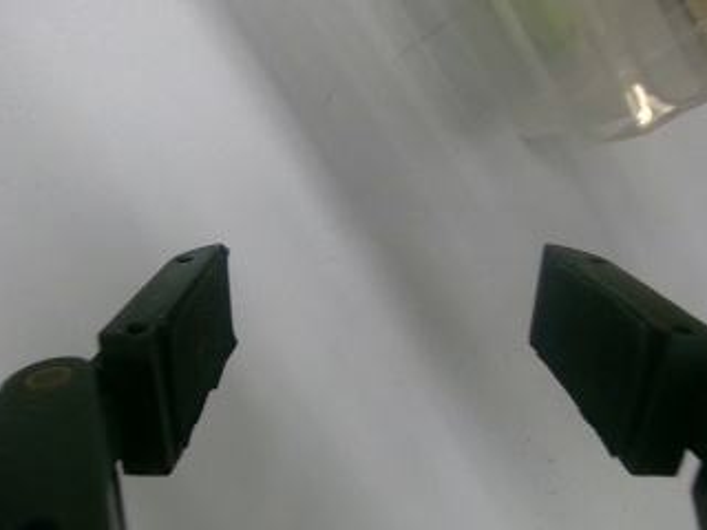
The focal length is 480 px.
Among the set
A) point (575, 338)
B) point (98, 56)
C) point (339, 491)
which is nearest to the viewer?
point (575, 338)

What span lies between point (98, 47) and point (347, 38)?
0.094 meters

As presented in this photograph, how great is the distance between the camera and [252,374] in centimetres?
19.9

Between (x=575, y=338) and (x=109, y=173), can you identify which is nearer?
(x=575, y=338)

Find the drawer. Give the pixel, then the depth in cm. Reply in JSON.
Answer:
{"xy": [584, 67], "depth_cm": 18.3}

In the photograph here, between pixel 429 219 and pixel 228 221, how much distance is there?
0.261ft

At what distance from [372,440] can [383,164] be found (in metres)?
0.116

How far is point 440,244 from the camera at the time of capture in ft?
0.633

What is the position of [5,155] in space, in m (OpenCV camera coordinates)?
(-0.135, -0.042, 0.182)

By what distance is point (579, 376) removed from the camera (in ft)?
0.292

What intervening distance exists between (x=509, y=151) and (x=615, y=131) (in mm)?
42

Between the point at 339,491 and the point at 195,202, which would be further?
the point at 339,491

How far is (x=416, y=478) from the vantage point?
20.9cm

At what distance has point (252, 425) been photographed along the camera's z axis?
0.202m

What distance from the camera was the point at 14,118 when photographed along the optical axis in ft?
0.590

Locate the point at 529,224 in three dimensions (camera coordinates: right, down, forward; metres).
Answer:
(0.070, -0.016, 0.192)

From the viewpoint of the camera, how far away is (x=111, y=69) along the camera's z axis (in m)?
0.179

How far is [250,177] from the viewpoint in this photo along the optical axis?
0.187 metres
